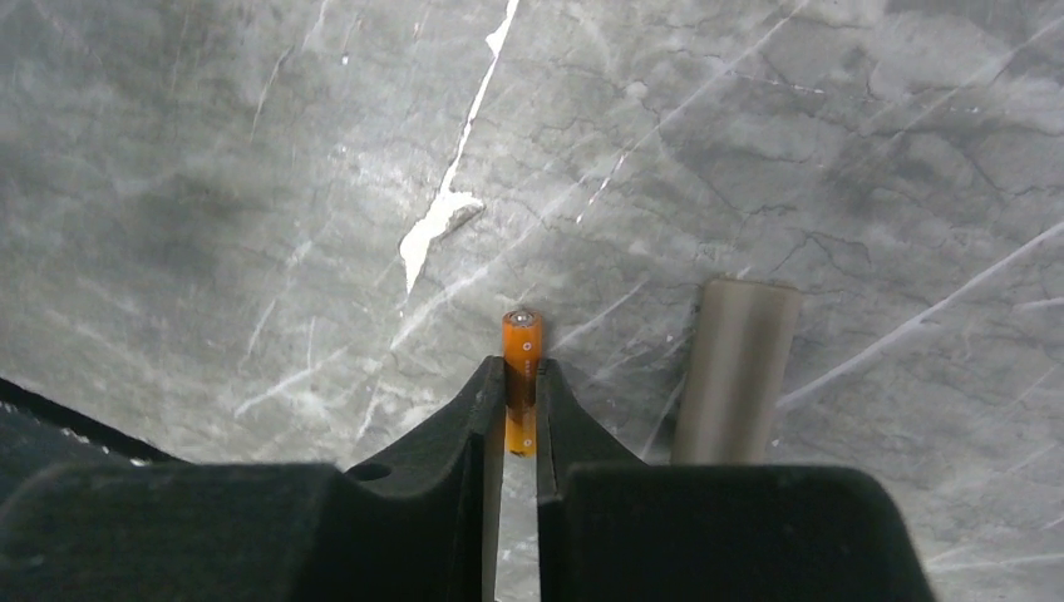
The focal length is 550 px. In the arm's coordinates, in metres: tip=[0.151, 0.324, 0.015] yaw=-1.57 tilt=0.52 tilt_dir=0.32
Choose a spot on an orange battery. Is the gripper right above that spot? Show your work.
Orange battery: pixel (522, 322)
Going straight down, the gripper lands at: (525, 356)
Gap right in the image ≈ 0.001 m
Gap up in the image ≈ 0.013 m
Image right, in the arm's axes = (cos(yaw), sin(yaw)) = (cos(-1.57), sin(-1.57)) = (0.001, -1.000)
Image up, in the arm's axes = (-sin(yaw), cos(yaw)) = (1.000, 0.001)
Move = gap right × image right + gap up × image up = 0.001 × (0.001, -1.000) + 0.013 × (1.000, 0.001) = (0.013, -0.001) m
Target = tip + move = (0.151, 0.324) + (0.013, -0.001) = (0.164, 0.323) m
Distance to move = √(0.013² + (-0.001)²) = 0.013 m
Lined up (within 0.02 m)? 0.013 < 0.02, so yes
